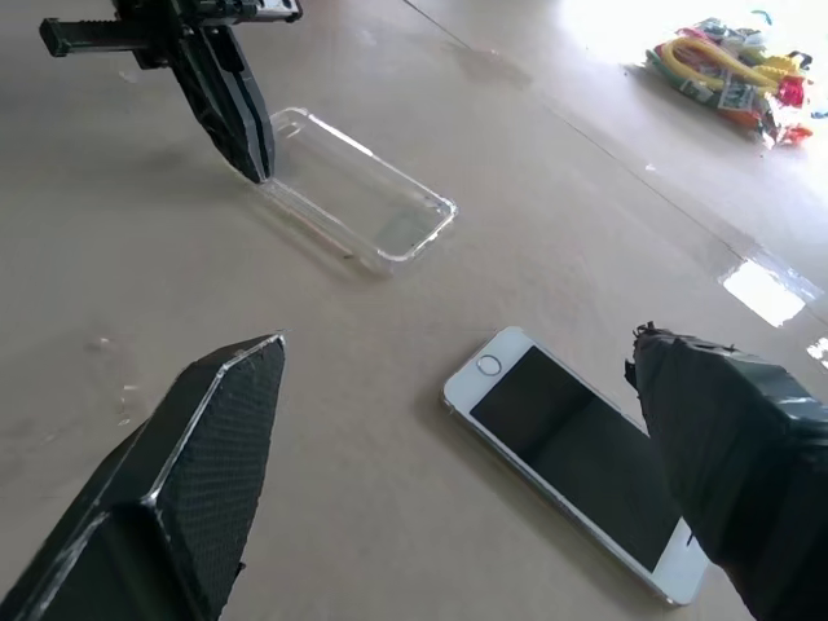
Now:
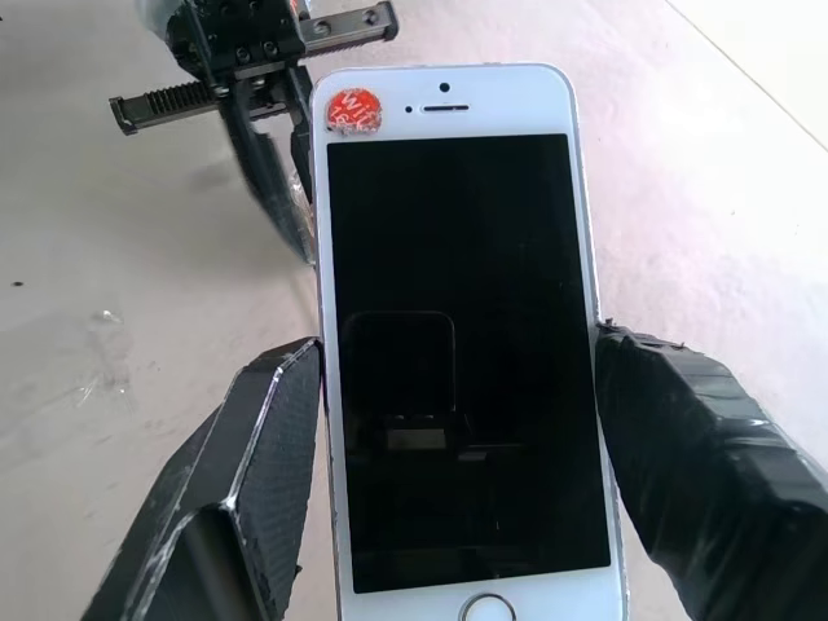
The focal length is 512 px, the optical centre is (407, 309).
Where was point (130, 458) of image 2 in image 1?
hidden
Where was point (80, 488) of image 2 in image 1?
hidden
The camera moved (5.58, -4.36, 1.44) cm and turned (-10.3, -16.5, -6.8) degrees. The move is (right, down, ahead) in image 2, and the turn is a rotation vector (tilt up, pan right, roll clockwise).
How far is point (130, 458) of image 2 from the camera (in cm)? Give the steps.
Match in image 1: hidden, so can't triangulate
Depth: about 18.5 cm
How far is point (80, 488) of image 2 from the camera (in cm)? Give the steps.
Match in image 1: hidden, so can't triangulate
Depth: about 18.1 cm
